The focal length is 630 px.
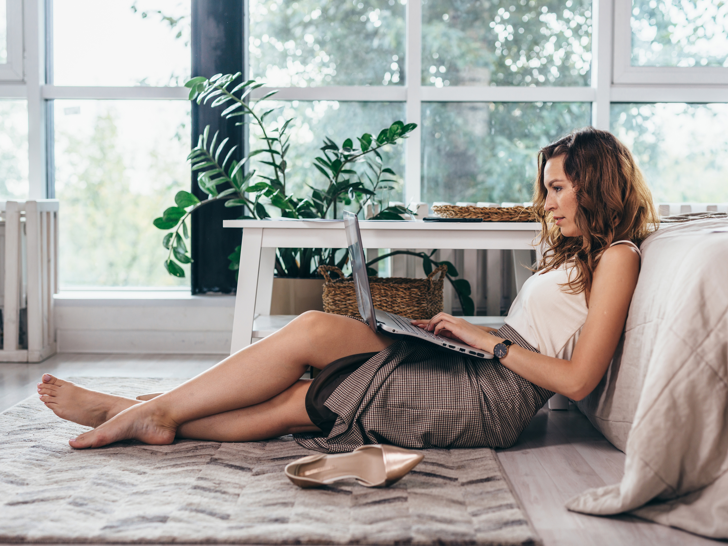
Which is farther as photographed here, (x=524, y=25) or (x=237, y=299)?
(x=524, y=25)

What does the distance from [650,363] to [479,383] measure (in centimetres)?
38

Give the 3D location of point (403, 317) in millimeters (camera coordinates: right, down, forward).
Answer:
(116, 130, 1847)

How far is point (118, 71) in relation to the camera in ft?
9.34

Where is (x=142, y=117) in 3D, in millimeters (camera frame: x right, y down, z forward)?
(-994, -697, 2852)

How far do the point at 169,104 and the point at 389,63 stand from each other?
3.27ft

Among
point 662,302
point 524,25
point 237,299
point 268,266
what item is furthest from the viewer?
point 524,25

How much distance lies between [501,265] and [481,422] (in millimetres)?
1436

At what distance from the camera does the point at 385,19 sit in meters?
2.73

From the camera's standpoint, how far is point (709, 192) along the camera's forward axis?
2.77 metres

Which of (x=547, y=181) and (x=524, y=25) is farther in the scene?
(x=524, y=25)

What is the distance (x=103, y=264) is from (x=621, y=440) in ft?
7.89

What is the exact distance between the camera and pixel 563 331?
4.42ft

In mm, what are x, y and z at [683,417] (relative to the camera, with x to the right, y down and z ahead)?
(507, 229, 986)

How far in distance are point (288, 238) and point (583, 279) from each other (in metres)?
0.91

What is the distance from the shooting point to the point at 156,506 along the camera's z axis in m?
1.10

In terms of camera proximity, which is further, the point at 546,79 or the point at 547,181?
the point at 546,79

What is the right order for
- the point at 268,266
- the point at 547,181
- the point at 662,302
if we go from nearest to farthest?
the point at 662,302
the point at 547,181
the point at 268,266

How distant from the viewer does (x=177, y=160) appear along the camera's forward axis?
9.38 feet

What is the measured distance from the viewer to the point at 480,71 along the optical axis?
272 centimetres

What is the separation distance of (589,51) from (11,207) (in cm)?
248

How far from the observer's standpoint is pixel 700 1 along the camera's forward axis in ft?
8.76

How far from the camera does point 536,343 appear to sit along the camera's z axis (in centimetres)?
137
